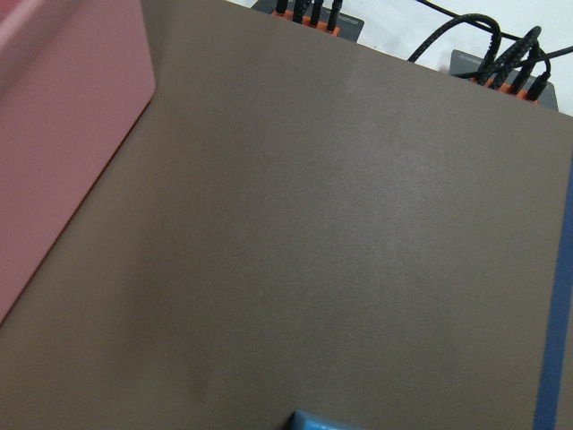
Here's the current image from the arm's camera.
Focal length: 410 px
Estimate depth: the spot at column 353, row 190. Use mm. -> Along the camera's viewing axis, the spot at column 353, row 190 is 220 mm out.
Estimate depth: the spot at column 250, row 371. Use mm. -> Along the camera's viewing axis, the spot at column 250, row 371 is 186 mm out.
Estimate depth: the spot at column 209, row 298. Use mm. -> Along the camera's viewing axis, the spot at column 209, row 298 is 195 mm out.
Estimate depth: the spot at column 37, row 76. Use mm. -> Along the camera's viewing axis, the spot at column 37, row 76 is 131 mm out.
Estimate depth: the spot at column 422, row 20. Use mm. -> Along the camera's viewing axis, the spot at column 422, row 20 is 403 mm out.
